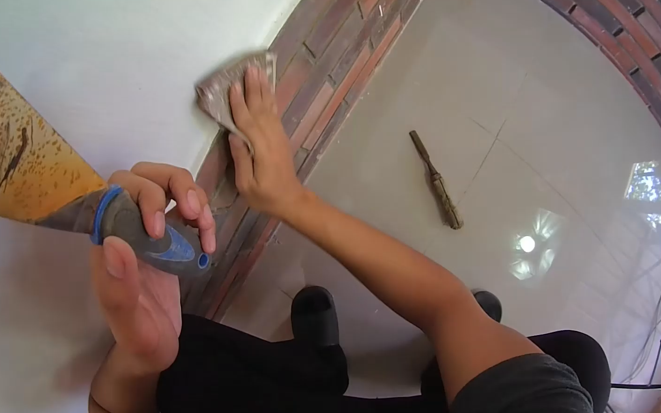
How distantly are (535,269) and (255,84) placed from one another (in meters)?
1.765

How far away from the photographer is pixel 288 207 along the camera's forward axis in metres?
0.350

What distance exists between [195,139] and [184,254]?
0.153m

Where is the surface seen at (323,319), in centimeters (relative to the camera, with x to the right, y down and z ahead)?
(-1.3, 26.3, 63.5)

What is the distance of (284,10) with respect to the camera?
25.3 cm

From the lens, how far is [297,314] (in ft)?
2.178

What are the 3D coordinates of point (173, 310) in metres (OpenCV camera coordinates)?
(-0.117, 0.080, 0.184)

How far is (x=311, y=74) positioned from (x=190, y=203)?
314 millimetres

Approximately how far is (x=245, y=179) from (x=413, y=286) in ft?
0.758

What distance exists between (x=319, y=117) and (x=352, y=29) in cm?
17.4

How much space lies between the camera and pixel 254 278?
2.956ft

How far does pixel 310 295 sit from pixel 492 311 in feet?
1.413

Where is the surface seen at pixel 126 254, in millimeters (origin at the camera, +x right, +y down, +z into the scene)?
(-80, 19, 92)

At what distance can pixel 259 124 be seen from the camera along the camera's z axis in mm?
294

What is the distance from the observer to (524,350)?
0.206 metres

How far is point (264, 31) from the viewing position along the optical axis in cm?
25.5

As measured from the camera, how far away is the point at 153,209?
0.415 ft

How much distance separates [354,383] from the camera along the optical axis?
0.638 metres
